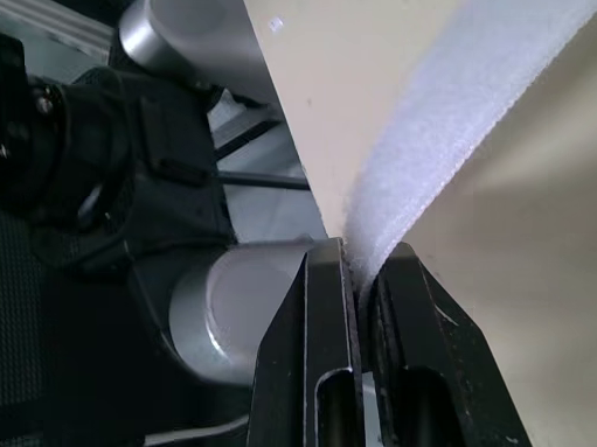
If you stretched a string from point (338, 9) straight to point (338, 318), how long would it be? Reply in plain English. Estimated: 0.113 metres.
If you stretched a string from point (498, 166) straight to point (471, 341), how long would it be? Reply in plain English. Estimated: 0.049 metres.
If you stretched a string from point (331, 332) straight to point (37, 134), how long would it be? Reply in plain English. Estimated: 0.195 metres.
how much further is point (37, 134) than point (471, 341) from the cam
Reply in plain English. Point (37, 134) is 0.141 metres farther back.
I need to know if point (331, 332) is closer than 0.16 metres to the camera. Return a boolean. true
